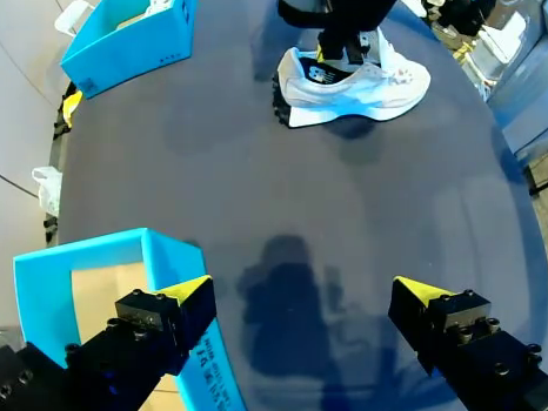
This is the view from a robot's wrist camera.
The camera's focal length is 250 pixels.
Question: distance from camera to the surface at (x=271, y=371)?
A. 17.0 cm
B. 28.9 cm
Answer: B

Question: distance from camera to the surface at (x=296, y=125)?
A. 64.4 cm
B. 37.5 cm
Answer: B

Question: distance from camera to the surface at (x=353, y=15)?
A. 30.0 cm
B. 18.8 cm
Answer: B

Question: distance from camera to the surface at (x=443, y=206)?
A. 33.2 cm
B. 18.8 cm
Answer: A

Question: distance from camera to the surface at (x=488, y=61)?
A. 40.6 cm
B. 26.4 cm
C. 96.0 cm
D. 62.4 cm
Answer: C

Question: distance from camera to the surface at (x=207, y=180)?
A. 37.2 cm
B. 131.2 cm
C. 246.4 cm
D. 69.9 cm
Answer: A

